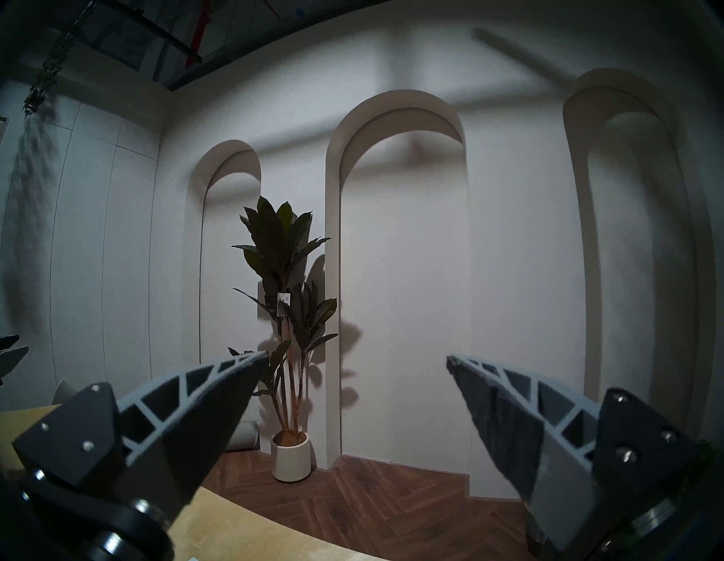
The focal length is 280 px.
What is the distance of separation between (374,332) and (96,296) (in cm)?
205.2

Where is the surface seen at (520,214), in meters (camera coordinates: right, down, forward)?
(0.759, -0.303, 1.217)

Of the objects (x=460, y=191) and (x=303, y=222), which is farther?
(x=460, y=191)

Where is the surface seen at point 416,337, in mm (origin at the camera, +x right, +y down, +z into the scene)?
(335, 330, 1549)

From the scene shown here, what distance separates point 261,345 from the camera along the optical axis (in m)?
1.71

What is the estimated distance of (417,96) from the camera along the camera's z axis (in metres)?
1.48

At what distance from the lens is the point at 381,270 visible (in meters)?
1.65

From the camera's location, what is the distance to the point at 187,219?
208.7 cm

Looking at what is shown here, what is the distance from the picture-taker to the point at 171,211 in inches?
82.82

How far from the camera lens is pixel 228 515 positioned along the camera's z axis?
29.1 cm

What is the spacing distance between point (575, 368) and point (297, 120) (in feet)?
6.78

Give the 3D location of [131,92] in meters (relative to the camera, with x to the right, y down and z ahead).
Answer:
(-1.914, -1.585, 1.844)

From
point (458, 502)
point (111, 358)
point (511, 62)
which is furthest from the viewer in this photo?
point (111, 358)

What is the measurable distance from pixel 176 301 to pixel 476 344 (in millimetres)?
2116

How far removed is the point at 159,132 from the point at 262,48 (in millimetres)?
1192

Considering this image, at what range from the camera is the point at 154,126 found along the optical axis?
6.951 feet

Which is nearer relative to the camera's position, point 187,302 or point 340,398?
point 340,398

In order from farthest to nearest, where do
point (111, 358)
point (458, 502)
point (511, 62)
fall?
1. point (111, 358)
2. point (511, 62)
3. point (458, 502)

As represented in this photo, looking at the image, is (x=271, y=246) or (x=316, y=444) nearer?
(x=271, y=246)

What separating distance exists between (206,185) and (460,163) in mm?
2016

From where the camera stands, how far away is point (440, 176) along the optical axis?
61.03 inches

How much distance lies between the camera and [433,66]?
4.589 feet

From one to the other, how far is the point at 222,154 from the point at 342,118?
1.11 m
